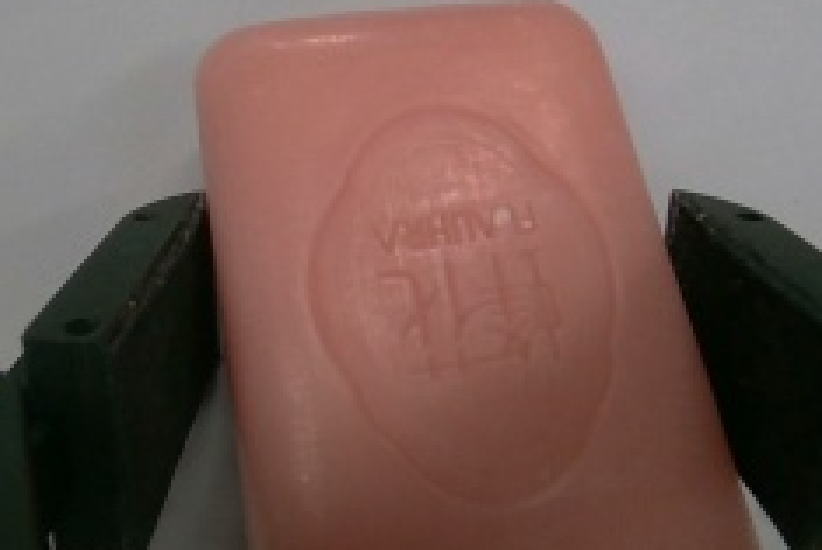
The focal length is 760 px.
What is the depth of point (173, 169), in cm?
11.5
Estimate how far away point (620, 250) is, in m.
0.09
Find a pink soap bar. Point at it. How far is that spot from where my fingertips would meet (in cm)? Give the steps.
Where the fingertips would meet: pixel (425, 254), depth ≈ 11.4 cm
Pink soap bar: pixel (491, 478), depth ≈ 6.8 cm
Ahead = object depth − fingertip depth = 6.8 − 11.4 = -4.6 cm
Right of the fingertips ≈ 0.2 cm
Down from the fingertips ≈ 1.7 cm
Total distance = √(ahead² + right² + down²) = √((-4.6)² + 0.2² + 1.7²) = 4.9 cm
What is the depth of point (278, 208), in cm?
8.7
